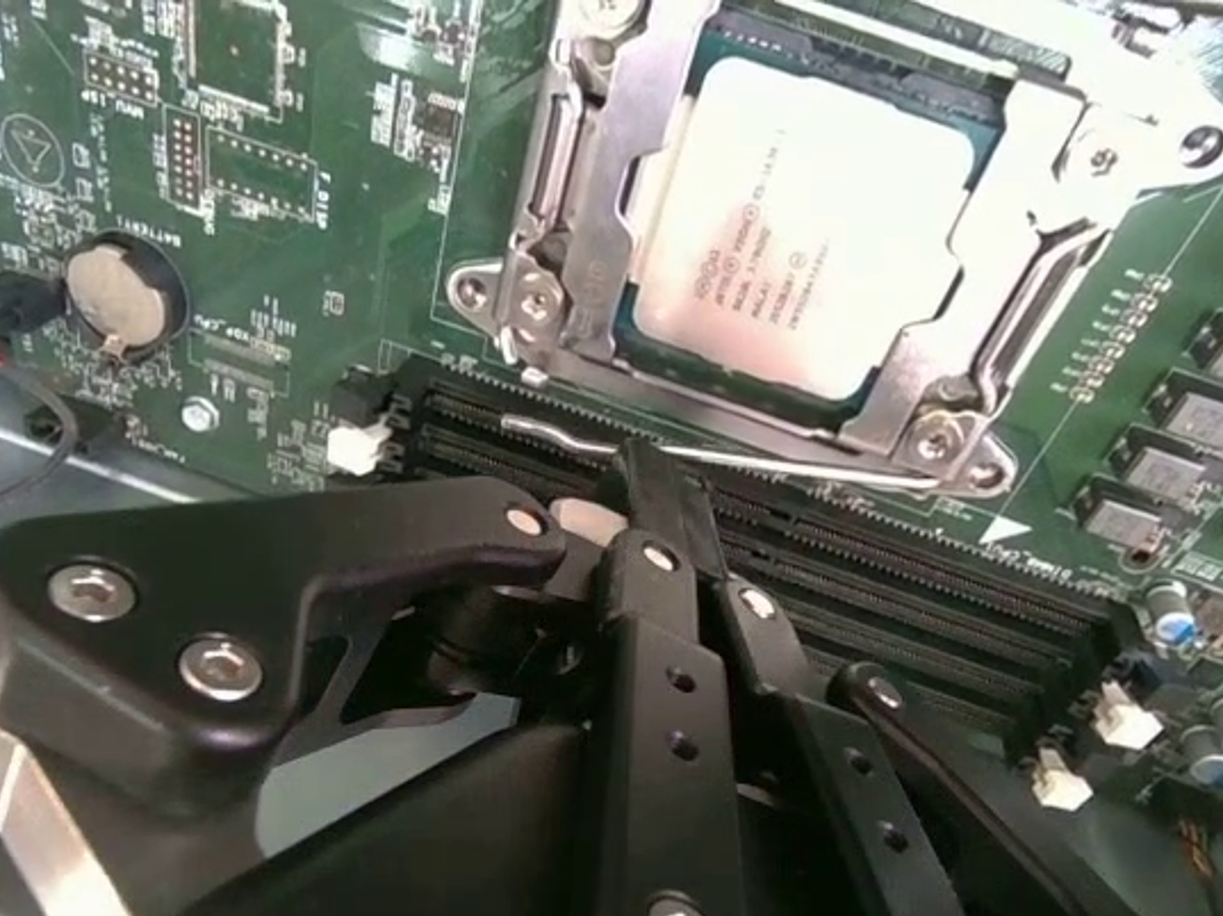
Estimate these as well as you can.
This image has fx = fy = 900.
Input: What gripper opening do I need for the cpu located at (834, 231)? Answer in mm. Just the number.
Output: 44
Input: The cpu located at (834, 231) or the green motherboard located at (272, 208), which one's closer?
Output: cpu
